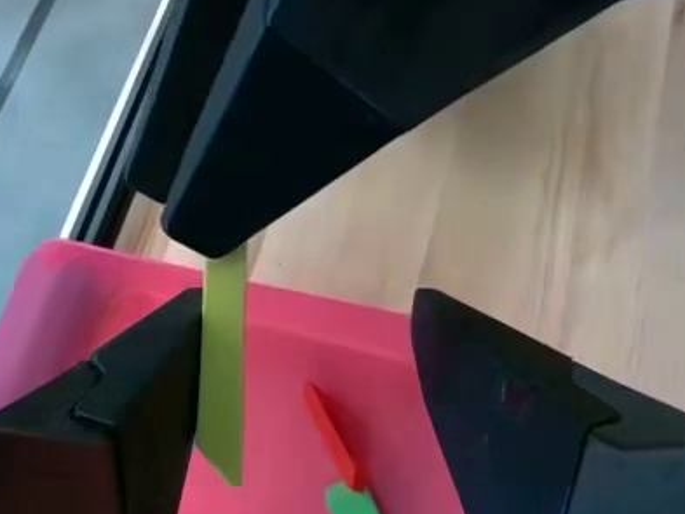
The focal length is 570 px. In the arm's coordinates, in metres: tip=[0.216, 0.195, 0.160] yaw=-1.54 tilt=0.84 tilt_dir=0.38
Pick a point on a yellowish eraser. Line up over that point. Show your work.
Yellowish eraser: at (225, 363)
Going straight down, the gripper lands at: (428, 406)
Offset right in the image ≈ -0.011 m
Offset up in the image ≈ -0.011 m (measured parallel to the ground, though from here the point appears above the landing spot)
Image right, in the arm's axes = (cos(yaw), sin(yaw)) = (cos(-1.54), sin(-1.54)) = (0.031, -1.000)
Image up, in the arm's axes = (-sin(yaw), cos(yaw)) = (1.000, 0.031)
Move = offset right · image right + offset up · image up = -0.011 · (0.031, -1.000) + (-0.011) · (1.000, 0.031) = (-0.011, 0.011) m
Goal = tip + move = (0.216, 0.195) + (-0.011, 0.011) = (0.205, 0.206) m
Length of the move = √((-0.011)² + 0.011²) = 0.016 m
Lined up before the move (within 0.02 m)? 0.016 < 0.02, so yes
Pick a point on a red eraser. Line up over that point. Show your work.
Red eraser: at (335, 438)
Going straight down, the gripper lands at: (428, 406)
Offset right in the image ≈ -0.040 m
Offset up in the image ≈ -0.013 m
Image right, in the arm's axes = (cos(yaw), sin(yaw)) = (cos(-1.54), sin(-1.54)) = (0.031, -1.000)
Image up, in the arm's axes = (-sin(yaw), cos(yaw)) = (1.000, 0.031)
Move = offset right · image right + offset up · image up = -0.040 · (0.031, -1.000) + (-0.013) · (1.000, 0.031) = (-0.014, 0.040) m
Goal = tip + move = (0.216, 0.195) + (-0.014, 0.040) = (0.202, 0.235) m
Length of the move = √((-0.014)² + 0.040²) = 0.042 m
Lined up before the move (within 0.02 m)? 0.042 ≥ 0.02, so no
